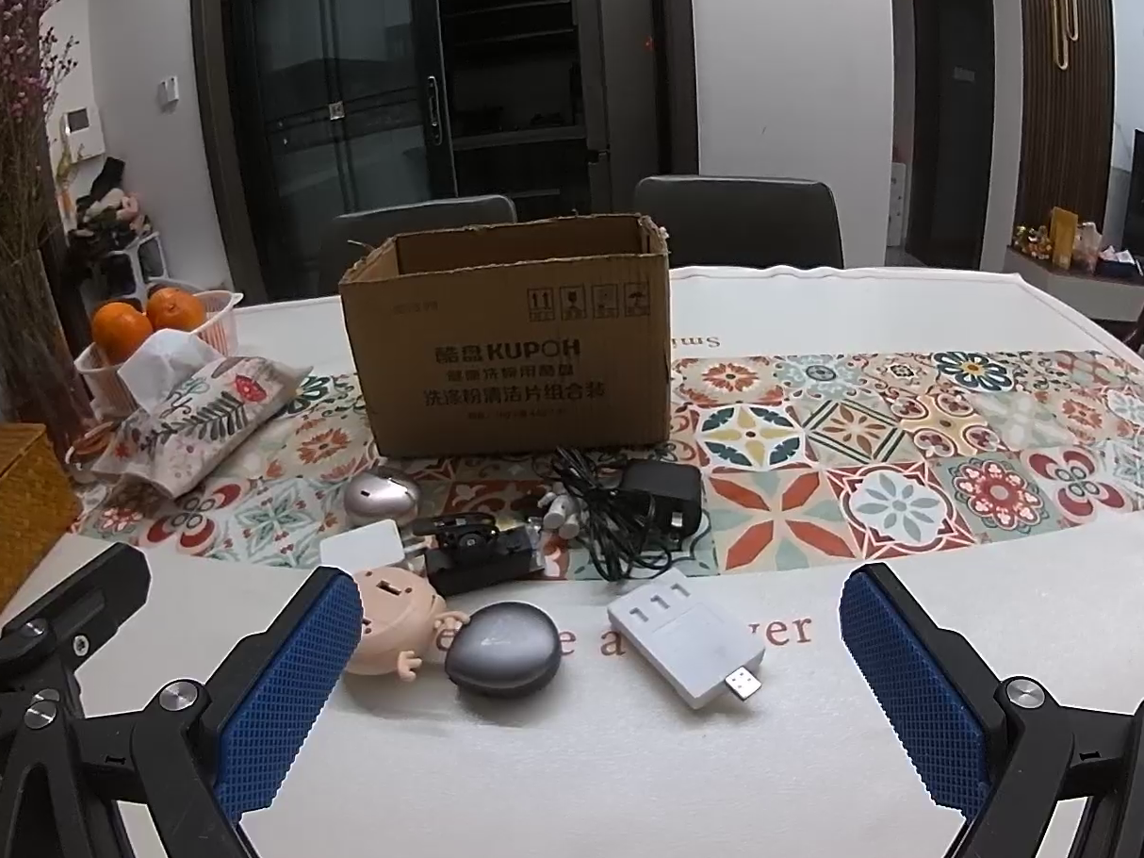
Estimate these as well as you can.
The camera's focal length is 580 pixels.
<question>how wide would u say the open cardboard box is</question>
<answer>Something like 22.5 centimeters.</answer>
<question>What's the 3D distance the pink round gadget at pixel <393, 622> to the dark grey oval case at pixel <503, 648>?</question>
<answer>Around 5.7 centimeters, point to point.</answer>
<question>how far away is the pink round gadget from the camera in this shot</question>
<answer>Roughly 26.0 centimeters.</answer>
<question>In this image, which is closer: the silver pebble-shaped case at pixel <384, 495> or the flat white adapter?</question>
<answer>The flat white adapter is nearer.</answer>
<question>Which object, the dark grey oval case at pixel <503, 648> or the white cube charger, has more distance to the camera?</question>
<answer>The white cube charger is further.</answer>
